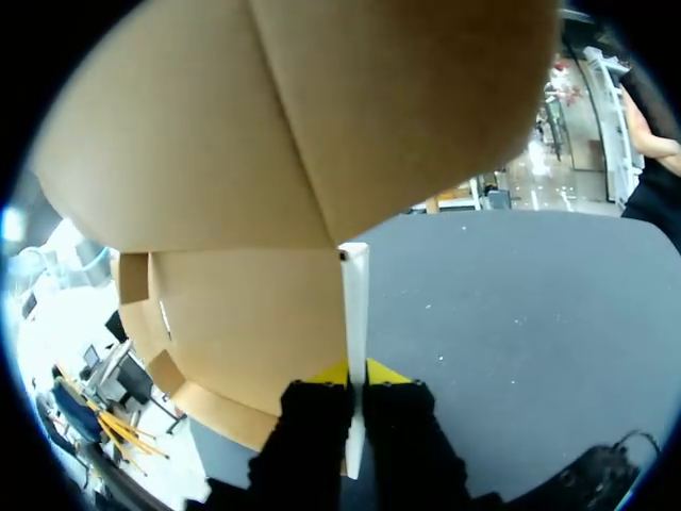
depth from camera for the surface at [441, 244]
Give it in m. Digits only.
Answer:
0.392
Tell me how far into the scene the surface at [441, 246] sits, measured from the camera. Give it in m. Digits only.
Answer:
0.386
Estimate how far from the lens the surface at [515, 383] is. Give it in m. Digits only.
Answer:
0.135
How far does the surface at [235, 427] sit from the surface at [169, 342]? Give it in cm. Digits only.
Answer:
11.8
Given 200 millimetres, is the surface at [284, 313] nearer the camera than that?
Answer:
yes
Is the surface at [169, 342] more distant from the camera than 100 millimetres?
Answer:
yes
